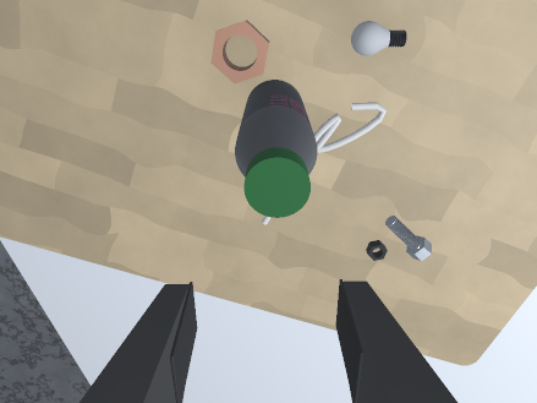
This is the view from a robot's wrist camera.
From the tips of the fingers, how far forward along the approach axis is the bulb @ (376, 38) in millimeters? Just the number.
192
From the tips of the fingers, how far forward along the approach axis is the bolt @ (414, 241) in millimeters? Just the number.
200
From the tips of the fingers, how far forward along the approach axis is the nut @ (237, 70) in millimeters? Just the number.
198
